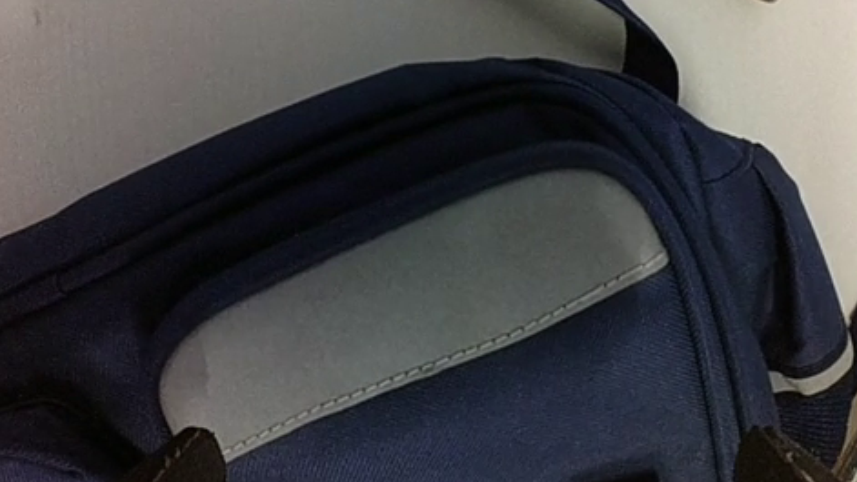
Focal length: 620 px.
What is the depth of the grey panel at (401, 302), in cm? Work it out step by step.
Real size ≈ 3.1 cm
Endpoints: (374, 239), (432, 375)
Apparent size = √((432 - 374)² + (375 - 239)²) = 148 px
Distance from the camera = focal length × real size / apparent size = 620 × 3.1 / 148 = 13.0 cm
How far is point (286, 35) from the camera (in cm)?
20.5
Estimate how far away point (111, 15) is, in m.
0.19
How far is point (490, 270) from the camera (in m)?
0.13
